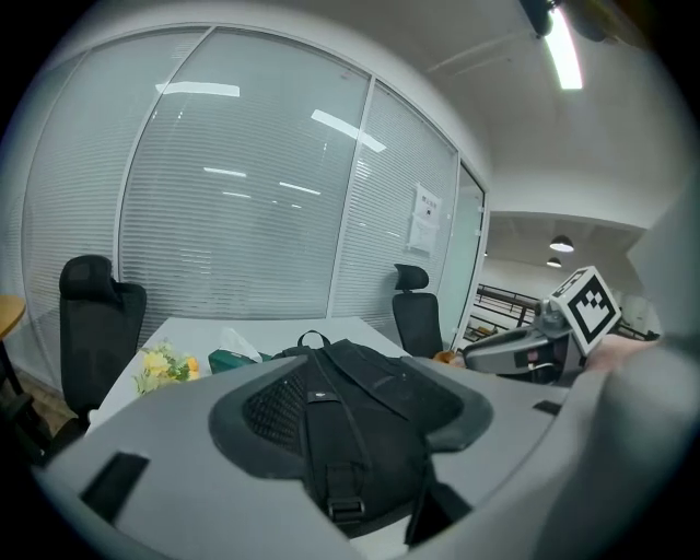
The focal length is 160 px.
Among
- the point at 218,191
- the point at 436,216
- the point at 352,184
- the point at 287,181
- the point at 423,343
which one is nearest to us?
the point at 218,191

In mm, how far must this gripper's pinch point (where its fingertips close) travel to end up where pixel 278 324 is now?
725

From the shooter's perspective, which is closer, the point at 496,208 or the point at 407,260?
the point at 407,260

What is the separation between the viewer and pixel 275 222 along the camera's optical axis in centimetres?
67.6

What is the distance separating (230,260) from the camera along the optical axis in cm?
61.2

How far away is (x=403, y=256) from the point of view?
112.8 cm

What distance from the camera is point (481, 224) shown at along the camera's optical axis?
1884 millimetres

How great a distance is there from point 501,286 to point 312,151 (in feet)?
20.146

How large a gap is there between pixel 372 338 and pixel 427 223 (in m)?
0.959

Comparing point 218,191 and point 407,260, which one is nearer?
point 218,191

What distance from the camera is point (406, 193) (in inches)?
40.42

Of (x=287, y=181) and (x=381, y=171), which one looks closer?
(x=287, y=181)

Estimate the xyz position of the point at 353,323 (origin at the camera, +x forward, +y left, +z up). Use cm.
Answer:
(90.8, -1.0, -24.7)

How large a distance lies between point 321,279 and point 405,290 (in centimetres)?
54.4

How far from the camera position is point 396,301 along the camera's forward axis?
87.6 cm

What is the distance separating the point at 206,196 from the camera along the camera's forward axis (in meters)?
0.500

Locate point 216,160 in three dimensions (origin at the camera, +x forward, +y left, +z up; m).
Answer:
(0.477, 0.564, 0.495)

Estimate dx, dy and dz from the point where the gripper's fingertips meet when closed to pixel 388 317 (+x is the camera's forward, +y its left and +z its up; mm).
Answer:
(1066, -261, -229)

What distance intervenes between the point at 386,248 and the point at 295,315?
2.222 ft

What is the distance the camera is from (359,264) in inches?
37.63

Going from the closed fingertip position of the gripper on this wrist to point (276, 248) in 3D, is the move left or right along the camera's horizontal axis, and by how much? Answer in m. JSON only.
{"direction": "left", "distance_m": 0.353}

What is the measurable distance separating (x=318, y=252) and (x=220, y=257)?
1.485 feet

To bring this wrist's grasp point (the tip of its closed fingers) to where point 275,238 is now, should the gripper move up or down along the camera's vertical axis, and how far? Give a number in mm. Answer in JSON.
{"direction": "up", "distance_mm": 236}

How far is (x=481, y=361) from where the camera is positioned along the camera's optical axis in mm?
154

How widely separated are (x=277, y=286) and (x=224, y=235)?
32.3 cm

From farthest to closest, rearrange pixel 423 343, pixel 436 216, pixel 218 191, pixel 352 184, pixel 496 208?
pixel 496 208, pixel 436 216, pixel 423 343, pixel 352 184, pixel 218 191

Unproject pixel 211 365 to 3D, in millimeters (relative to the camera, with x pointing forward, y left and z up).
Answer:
(319, 361, -223)
